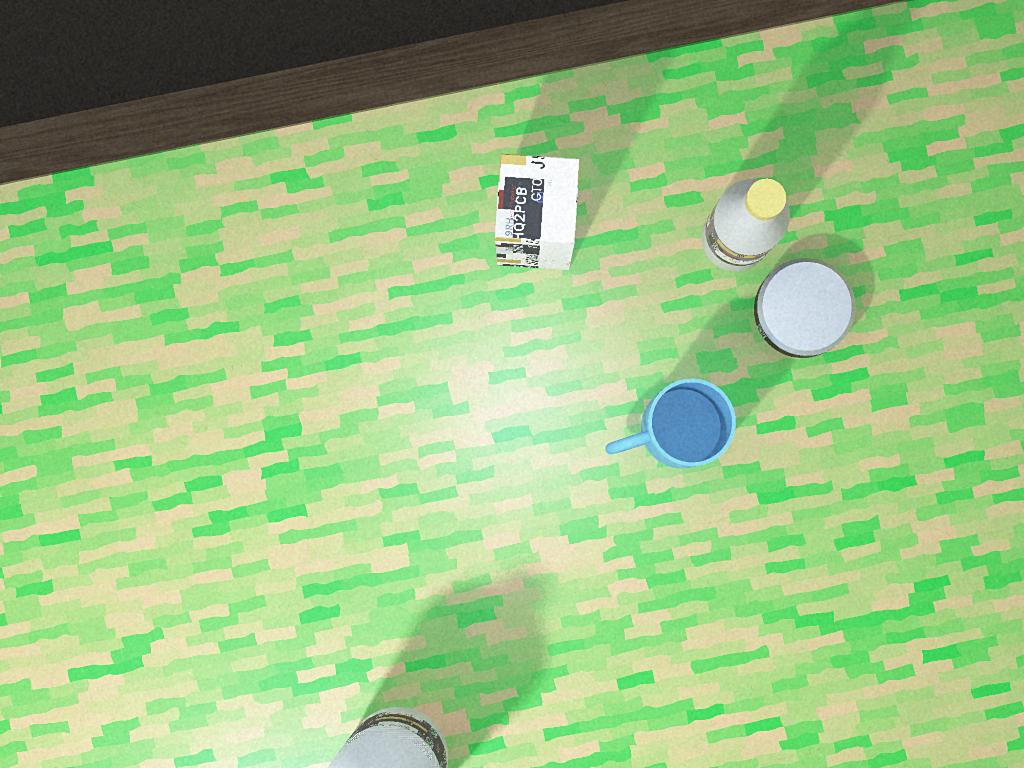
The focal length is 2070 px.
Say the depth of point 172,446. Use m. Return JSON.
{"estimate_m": 1.8}
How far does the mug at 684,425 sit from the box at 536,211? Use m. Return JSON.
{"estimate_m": 0.3}
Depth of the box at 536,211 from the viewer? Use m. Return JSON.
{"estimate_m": 1.6}
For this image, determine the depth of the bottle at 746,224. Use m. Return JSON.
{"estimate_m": 1.6}
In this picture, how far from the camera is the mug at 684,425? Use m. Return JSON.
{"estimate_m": 1.8}
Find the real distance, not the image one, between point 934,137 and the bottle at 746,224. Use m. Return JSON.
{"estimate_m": 0.3}
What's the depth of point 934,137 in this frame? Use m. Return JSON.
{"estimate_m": 1.8}
